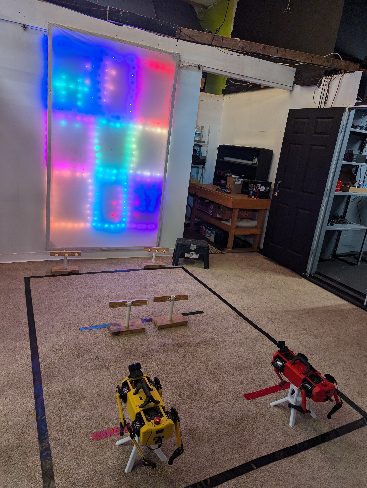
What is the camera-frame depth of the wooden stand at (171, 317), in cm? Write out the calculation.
Edges: (152, 320), (187, 320)
Physical span across the view ≈ 30.2 cm
Span in the image = 187 - 152 = 35 px
Focal length ≈ 340 px
Depth = focal length · physical span / span in the image = 340 · 30.2 / 35 = 293.4 cm
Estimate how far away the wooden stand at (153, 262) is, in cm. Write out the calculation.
Edges: (143, 250), (168, 250)
Physical span across the view ≈ 31.1 cm
Span in the image = 168 - 143 = 25 px
Depth = focal length · physical span / span in the image = 340 · 31.1 / 25 = 423.0 cm
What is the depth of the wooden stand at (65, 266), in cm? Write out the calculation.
Edges: (49, 255), (81, 255)
Physical span across the view ≈ 34.6 cm
Span in the image = 81 - 49 = 32 px
Depth = focal length · physical span / span in the image = 340 · 34.6 / 32 = 367.6 cm
